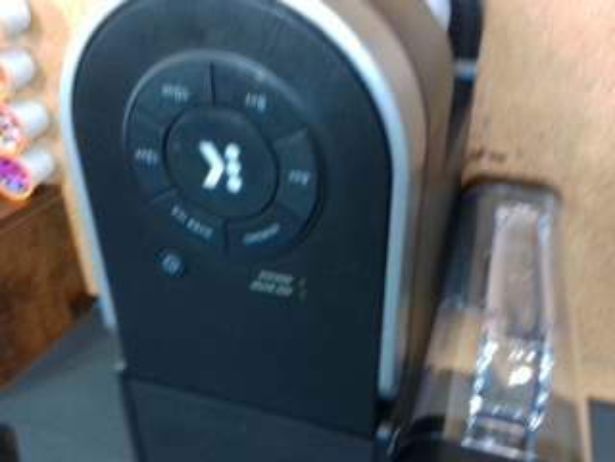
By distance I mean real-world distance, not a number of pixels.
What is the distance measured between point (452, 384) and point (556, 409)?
0.045 metres

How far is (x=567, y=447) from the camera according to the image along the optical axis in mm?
232

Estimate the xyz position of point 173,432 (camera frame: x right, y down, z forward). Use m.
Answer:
(-0.063, 0.089, 0.261)

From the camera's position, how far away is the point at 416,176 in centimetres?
18.0

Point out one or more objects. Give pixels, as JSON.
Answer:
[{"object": "clear water tank", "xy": [510, 318]}]

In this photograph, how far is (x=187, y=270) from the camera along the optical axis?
0.701 feet

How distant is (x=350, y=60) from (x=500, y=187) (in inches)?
12.93

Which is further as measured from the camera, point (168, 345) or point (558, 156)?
point (558, 156)

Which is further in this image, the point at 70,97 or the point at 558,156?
the point at 558,156

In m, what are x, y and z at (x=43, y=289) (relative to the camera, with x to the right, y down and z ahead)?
(-0.291, 0.063, 0.629)

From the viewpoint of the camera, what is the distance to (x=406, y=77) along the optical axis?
180 mm

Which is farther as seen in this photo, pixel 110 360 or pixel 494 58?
pixel 110 360

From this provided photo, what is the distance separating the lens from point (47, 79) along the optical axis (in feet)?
1.887

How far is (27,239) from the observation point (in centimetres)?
60.0

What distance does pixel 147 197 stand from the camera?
0.203m

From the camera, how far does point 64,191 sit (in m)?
0.637

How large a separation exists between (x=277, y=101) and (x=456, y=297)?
0.205 m

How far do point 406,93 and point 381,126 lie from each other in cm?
1.8
